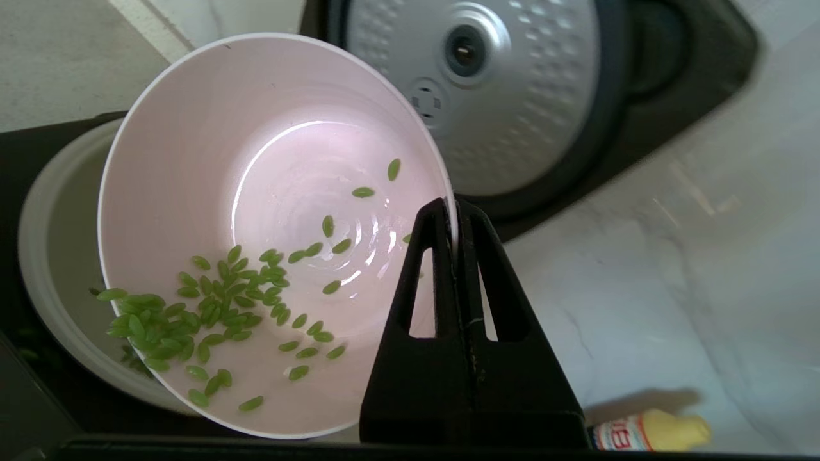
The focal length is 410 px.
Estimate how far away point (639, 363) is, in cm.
50.2
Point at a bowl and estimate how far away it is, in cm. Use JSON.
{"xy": [269, 127], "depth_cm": 16.8}
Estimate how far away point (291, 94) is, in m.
0.154
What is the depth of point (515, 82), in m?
0.280
